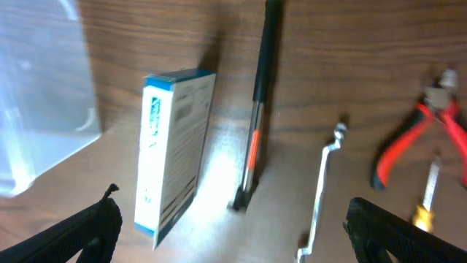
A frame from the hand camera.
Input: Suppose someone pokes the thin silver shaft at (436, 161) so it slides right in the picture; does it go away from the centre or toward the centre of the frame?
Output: away from the centre
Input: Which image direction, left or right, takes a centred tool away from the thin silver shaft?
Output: left
